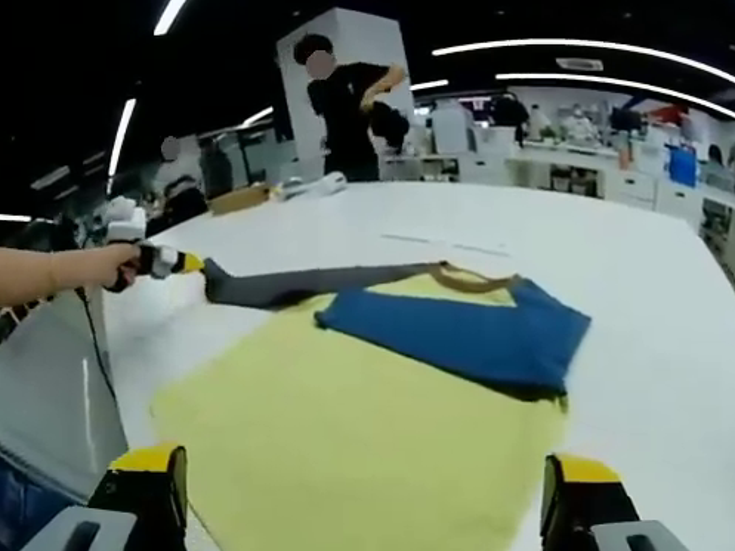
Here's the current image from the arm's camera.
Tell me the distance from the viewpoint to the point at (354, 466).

197 millimetres

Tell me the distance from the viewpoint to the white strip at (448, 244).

540 millimetres

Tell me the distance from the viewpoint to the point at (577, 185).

3693 millimetres

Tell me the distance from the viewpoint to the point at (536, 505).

138 millimetres

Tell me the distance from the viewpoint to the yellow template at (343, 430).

229 millimetres

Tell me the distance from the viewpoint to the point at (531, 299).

340 millimetres

